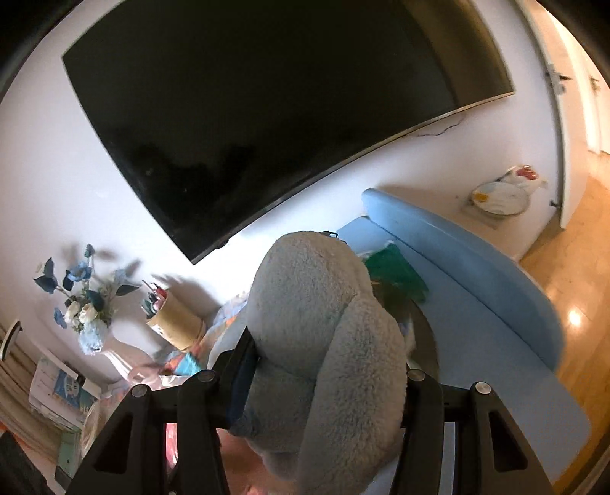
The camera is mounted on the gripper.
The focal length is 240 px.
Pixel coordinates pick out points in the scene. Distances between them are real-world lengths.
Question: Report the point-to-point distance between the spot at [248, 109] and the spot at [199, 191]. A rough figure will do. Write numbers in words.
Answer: Six inches.

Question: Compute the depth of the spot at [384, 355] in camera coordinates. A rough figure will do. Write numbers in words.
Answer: Three inches.

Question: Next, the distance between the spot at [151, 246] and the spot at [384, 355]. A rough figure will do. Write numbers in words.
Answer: Twenty inches.

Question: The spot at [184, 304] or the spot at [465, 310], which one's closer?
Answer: The spot at [465, 310].

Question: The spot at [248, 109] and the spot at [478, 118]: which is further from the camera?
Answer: The spot at [478, 118].

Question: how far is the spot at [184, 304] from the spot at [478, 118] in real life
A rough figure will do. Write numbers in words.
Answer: Thirty-eight inches.

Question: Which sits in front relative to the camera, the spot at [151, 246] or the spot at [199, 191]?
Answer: The spot at [199, 191].

